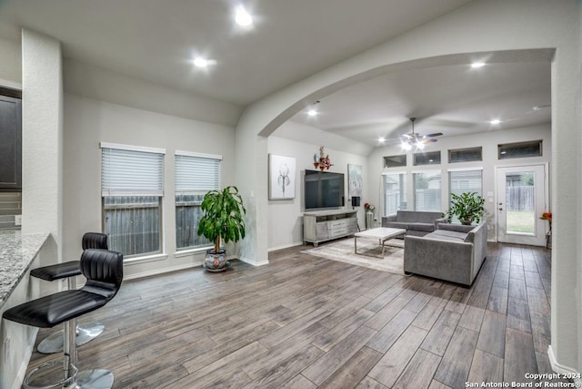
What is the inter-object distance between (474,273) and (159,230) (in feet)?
16.3

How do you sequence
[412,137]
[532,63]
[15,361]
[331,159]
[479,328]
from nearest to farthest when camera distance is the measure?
[15,361] → [479,328] → [532,63] → [412,137] → [331,159]

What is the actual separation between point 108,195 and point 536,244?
29.7 ft

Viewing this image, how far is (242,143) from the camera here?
4.63 metres

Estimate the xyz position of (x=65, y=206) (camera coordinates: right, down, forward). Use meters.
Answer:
(-3.00, 0.16, 3.13)

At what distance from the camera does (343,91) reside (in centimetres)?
384

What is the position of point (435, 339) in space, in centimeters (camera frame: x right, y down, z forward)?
(129, 130, 211)

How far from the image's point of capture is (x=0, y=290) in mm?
901

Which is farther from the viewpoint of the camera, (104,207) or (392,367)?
(104,207)

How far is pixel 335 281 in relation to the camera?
11.5 feet

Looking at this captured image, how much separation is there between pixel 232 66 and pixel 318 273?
3290 mm

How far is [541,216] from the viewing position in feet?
18.4

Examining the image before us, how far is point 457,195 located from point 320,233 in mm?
4297

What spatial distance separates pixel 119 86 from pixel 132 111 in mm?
405

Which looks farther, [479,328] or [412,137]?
[412,137]

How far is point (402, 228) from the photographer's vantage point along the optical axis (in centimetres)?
647

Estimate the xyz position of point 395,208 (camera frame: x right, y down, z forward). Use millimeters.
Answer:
(3553, 465, 8016)

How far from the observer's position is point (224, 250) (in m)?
4.13

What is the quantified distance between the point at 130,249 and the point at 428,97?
18.1ft

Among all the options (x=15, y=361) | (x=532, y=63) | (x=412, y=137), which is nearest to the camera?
(x=15, y=361)

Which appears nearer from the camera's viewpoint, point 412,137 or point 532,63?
point 532,63

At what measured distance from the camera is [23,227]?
2318mm

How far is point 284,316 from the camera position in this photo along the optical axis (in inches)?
98.7
